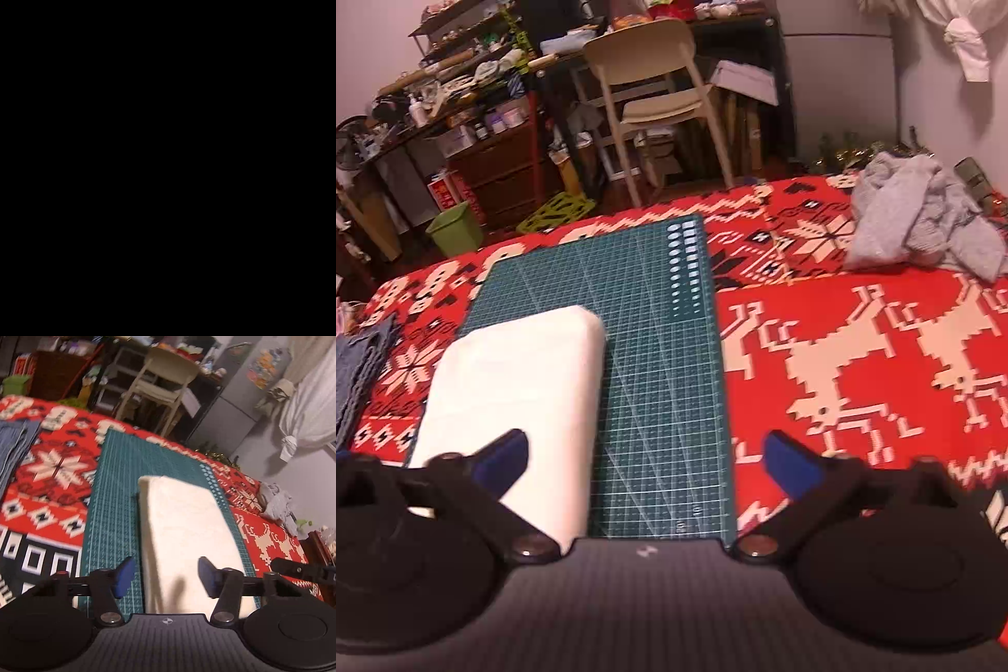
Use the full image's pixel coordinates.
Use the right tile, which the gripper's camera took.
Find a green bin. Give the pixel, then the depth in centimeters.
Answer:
(453, 232), 160.4 centimeters

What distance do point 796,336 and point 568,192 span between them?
164.1cm

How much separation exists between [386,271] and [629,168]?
178.3 cm

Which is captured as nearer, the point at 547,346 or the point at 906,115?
the point at 547,346

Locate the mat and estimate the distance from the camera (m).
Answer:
(661, 362), 0.309 m

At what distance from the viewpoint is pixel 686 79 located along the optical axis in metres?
1.515

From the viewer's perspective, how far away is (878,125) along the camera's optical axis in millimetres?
1306

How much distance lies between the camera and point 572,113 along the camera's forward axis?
1.518m

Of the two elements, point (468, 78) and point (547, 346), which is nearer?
point (547, 346)

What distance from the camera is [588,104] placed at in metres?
1.555

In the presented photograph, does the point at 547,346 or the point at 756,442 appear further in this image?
the point at 547,346

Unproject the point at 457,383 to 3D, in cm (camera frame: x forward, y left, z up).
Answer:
(27.1, 17.0, -3.8)

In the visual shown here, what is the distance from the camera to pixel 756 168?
5.276 feet

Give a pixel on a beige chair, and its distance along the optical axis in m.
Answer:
(644, 54), 0.936 m

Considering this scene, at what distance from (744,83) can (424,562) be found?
5.426 feet

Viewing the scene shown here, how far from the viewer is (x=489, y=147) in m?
1.507

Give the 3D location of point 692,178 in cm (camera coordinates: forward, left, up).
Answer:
(164.5, -9.8, 71.7)

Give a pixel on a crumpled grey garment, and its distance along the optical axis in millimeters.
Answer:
[919, 221], 291 millimeters

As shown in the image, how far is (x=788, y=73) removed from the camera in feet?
3.917

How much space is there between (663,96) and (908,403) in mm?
1383

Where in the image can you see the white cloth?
(521, 382)

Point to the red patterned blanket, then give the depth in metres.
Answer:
(867, 362), 0.261 metres

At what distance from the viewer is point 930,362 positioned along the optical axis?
9.56 inches
